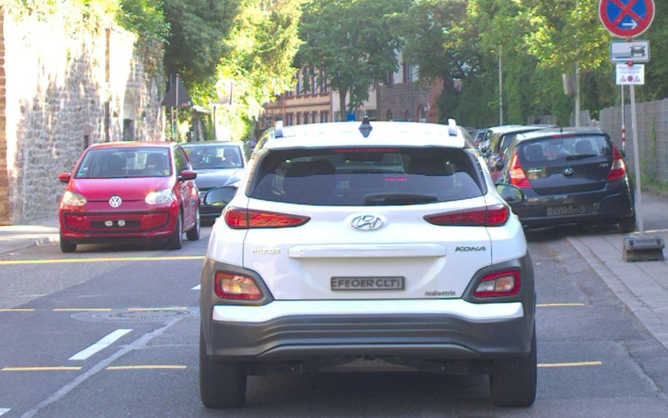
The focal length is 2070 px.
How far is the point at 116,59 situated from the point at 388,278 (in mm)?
32518

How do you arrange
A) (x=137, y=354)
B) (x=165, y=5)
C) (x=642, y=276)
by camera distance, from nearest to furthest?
(x=137, y=354)
(x=642, y=276)
(x=165, y=5)

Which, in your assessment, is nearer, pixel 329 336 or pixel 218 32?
pixel 329 336

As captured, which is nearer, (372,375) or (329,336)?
(329,336)

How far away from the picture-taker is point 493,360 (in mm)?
10374

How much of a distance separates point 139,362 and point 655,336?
3747 mm

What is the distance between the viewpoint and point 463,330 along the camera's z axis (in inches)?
405

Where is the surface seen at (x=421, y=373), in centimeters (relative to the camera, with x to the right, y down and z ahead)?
(46, 85, 1081)

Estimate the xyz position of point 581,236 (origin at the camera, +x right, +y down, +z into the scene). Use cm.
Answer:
(334, 37, 2789)

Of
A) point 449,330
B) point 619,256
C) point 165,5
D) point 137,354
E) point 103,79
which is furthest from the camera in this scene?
point 165,5

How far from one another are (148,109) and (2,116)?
14506 mm

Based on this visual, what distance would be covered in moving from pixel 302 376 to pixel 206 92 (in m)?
45.7

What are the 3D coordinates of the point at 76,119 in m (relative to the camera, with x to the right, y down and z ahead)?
(-4.78, -1.65, 38.37)

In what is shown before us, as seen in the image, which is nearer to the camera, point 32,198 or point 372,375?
point 372,375

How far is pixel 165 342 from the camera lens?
1511cm

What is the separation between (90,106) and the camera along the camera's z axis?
39.7 meters

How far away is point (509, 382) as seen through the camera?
10.8 m

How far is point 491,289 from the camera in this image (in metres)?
10.4

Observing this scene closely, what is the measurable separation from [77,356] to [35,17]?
22.0 metres

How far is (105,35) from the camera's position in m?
41.3

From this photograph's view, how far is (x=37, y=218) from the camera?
35545 millimetres

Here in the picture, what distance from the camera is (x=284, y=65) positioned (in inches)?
3113

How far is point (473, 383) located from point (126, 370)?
321cm
